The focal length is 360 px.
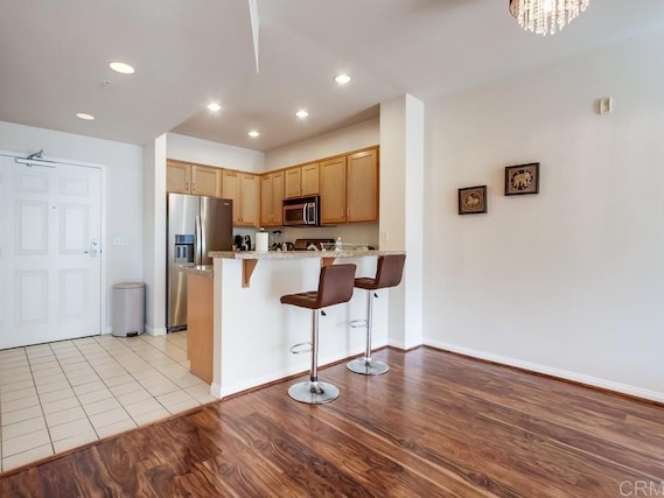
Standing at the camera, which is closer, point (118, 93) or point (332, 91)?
point (118, 93)

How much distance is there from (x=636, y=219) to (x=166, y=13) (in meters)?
3.40

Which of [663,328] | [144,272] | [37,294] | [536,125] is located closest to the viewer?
[663,328]

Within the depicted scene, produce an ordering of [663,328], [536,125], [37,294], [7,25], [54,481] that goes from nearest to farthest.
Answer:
[54,481] < [7,25] < [663,328] < [536,125] < [37,294]

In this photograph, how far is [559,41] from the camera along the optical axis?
9.01 ft

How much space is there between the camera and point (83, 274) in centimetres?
405

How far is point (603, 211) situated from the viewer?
2850 millimetres

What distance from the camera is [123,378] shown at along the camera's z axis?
285 cm

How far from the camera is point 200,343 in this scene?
2.86 metres

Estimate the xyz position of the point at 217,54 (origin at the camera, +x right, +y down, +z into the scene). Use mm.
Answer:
(-748, -1269, 2297)

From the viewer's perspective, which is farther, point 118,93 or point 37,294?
point 37,294

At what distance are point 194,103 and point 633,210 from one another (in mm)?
3608

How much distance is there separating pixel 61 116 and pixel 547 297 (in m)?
4.80

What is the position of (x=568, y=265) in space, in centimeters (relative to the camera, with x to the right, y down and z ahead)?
(194, 14, 301)

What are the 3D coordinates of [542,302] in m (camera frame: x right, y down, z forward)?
(1.81, 0.47, 3.16)

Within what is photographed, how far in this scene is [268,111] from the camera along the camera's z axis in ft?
13.3

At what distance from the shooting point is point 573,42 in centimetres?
277

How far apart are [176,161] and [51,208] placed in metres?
1.50

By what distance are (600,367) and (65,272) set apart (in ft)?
17.3

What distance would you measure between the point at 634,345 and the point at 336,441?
93.3 inches

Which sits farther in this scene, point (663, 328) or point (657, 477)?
point (663, 328)

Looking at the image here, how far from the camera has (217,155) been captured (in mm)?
5366

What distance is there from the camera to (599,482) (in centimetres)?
175
